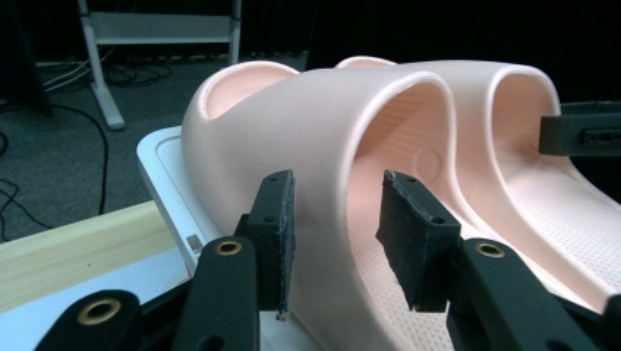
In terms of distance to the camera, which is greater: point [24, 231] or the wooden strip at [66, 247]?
point [24, 231]
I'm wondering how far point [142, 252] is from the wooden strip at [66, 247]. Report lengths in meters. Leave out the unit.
0.07
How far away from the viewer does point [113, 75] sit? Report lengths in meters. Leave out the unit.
1.80
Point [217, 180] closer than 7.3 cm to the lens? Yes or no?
No.
